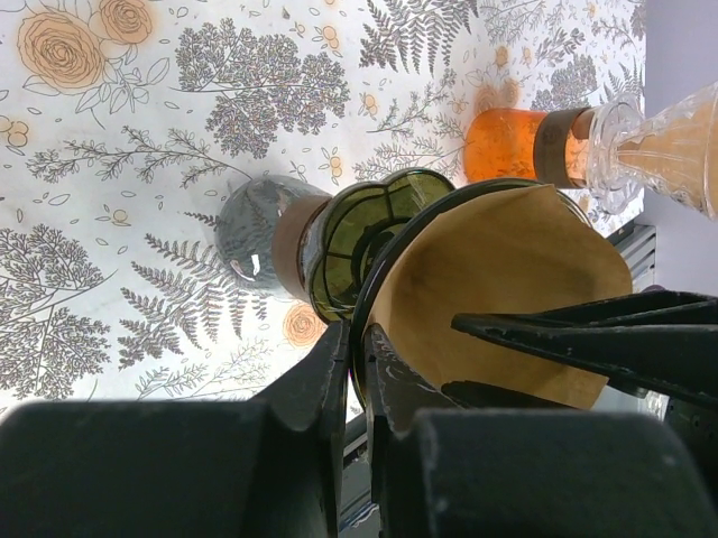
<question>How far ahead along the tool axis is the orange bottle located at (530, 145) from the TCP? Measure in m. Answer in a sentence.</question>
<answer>Projected onto the approach axis, the distance from the fingertips to the orange bottle located at (530, 145) comes to 0.258 metres.</answer>
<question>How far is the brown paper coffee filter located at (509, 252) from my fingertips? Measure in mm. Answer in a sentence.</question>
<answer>The distance separating the brown paper coffee filter located at (509, 252) from the fingertips is 74 millimetres.</answer>
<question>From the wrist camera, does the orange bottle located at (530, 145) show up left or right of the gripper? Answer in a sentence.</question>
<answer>Aligning the TCP with the orange bottle located at (530, 145) requires a shift to the right.</answer>
